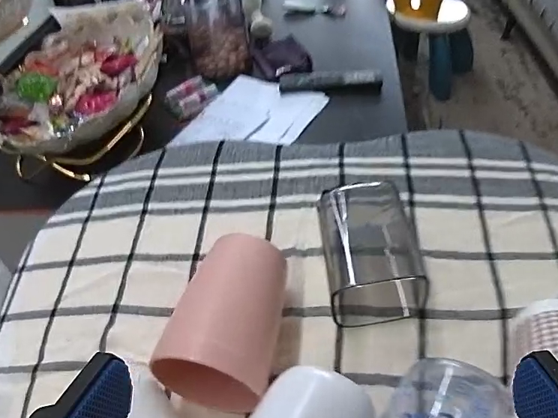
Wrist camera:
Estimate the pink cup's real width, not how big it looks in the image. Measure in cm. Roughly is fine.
7
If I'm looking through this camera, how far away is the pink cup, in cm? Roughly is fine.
24
